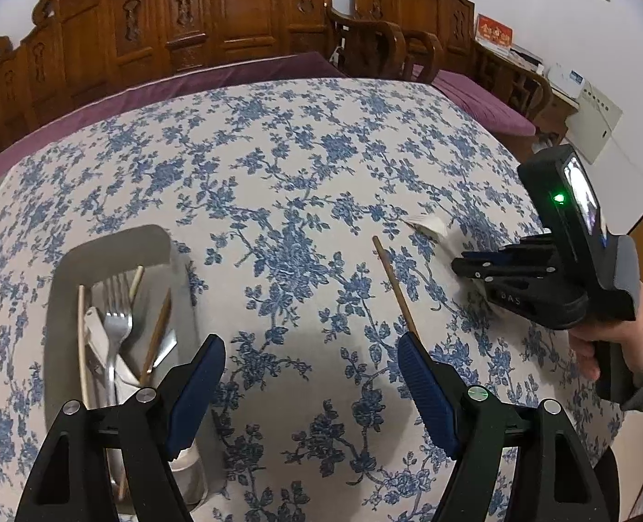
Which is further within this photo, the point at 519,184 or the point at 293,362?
the point at 519,184

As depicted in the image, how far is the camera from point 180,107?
16.57 inches

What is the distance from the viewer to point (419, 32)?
58.6 cm

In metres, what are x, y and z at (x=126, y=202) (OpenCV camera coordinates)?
(-0.235, -0.072, 0.279)

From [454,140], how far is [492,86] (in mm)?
1102

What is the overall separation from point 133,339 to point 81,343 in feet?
0.170

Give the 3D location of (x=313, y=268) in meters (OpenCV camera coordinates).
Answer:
(-0.007, 0.007, 0.252)

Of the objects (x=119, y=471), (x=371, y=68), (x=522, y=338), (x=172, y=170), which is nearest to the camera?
(x=119, y=471)

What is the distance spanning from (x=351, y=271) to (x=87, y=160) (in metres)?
0.456

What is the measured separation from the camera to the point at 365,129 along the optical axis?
40.3cm

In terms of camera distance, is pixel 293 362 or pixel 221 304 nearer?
pixel 293 362

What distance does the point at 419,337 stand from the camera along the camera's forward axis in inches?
8.61

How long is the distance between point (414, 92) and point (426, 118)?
0.477 feet

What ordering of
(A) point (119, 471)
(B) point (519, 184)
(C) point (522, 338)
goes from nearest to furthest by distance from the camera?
(A) point (119, 471)
(C) point (522, 338)
(B) point (519, 184)

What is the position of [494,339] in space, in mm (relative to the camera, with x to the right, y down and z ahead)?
(165, 74, 225)

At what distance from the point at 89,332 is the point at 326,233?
0.242m

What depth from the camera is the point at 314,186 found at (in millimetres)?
314

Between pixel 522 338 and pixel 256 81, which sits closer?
pixel 522 338

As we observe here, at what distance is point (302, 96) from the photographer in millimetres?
456

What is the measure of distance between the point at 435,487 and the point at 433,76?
35.23 inches

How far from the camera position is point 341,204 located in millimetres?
298

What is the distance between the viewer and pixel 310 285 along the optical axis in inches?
9.52

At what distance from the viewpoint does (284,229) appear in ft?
0.899
